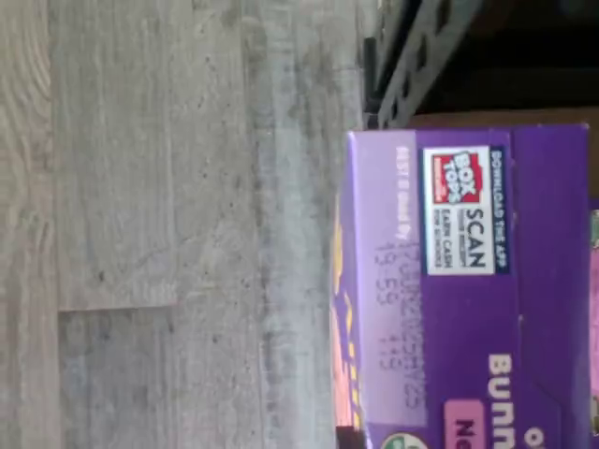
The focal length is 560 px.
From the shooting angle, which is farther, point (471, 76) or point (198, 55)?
point (198, 55)

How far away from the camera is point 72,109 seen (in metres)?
0.414

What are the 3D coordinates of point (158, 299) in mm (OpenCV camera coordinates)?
(-107, 47, 406)

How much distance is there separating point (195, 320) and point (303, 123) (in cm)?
16.3

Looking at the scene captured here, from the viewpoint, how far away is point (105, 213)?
1.344ft

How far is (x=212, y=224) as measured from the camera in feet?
1.343

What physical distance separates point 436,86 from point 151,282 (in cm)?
27.5

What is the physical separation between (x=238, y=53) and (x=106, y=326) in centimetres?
22.0

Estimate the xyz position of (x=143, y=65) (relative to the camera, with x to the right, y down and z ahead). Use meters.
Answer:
(-0.120, -0.123, 0.416)

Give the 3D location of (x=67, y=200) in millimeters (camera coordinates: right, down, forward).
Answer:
(-173, -25, 410)

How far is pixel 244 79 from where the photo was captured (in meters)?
0.416

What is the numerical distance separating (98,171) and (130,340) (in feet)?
0.406

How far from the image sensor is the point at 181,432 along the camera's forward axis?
0.400 meters

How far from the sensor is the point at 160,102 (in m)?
0.414

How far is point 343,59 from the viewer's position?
1.368ft

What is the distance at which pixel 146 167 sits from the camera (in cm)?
41.2

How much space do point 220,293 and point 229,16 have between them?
203 mm

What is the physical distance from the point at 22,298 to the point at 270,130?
214 mm

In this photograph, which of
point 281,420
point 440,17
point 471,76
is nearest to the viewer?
point 440,17

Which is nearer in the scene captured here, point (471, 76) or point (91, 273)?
point (471, 76)

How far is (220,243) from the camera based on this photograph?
40.9 centimetres

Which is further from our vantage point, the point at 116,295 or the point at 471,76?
the point at 116,295

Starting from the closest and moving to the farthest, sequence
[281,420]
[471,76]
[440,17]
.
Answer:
1. [440,17]
2. [471,76]
3. [281,420]
